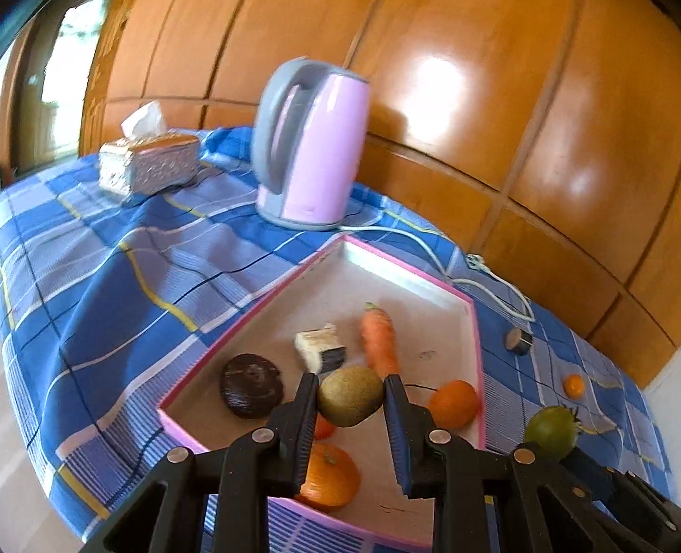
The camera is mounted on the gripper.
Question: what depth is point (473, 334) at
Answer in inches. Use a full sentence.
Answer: From where the picture was taken, point (473, 334) is about 10.7 in away.

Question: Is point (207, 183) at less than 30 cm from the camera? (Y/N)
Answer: N.

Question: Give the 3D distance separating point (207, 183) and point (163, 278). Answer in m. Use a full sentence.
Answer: Point (163, 278) lies at a distance from point (207, 183) of about 0.307 m.

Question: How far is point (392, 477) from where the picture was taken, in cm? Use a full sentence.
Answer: From where the picture was taken, point (392, 477) is about 14.4 cm away.

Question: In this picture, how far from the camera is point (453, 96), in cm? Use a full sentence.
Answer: Along the camera's viewing axis, point (453, 96) is 42.9 cm out.

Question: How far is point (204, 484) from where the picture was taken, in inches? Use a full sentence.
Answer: The depth of point (204, 484) is 2.2 in.

